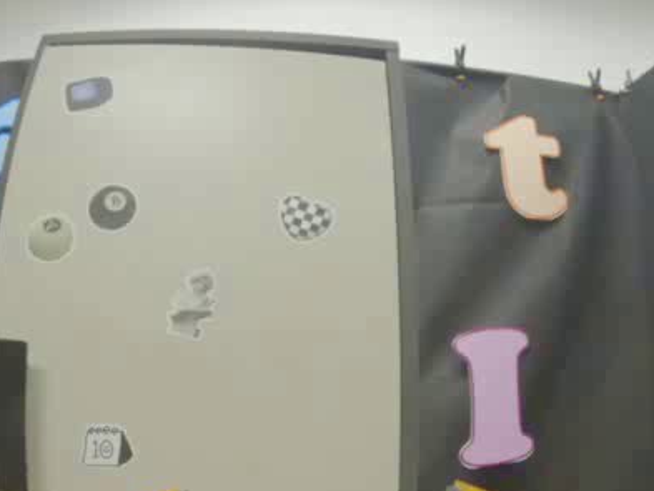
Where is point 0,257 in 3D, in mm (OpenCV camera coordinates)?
(-291, 7, 417)

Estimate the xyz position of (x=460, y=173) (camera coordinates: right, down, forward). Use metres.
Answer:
(0.295, -0.184, 1.157)

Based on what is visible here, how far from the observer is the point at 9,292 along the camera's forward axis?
0.411 metres

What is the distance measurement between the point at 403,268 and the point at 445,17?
4.789ft

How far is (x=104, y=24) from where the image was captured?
158.6 centimetres

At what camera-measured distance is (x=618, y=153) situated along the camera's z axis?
3.495ft

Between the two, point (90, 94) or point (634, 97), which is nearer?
point (90, 94)

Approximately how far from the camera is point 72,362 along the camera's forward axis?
0.403 m

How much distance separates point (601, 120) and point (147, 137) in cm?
105.3

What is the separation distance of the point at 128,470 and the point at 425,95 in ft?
3.541

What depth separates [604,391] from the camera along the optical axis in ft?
3.153

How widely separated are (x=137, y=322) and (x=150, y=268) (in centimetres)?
5.3

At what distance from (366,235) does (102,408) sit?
28.5cm

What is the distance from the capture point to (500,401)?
1023mm

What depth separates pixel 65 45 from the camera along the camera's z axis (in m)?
0.494

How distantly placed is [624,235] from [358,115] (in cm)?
80.7

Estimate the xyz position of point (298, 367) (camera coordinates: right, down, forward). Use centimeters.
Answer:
(-2.3, 11.4, 43.1)

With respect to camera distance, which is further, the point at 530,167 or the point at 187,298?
the point at 530,167

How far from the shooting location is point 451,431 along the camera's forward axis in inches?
40.39

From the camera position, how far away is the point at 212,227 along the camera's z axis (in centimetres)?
45.8

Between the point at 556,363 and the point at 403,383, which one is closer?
the point at 403,383
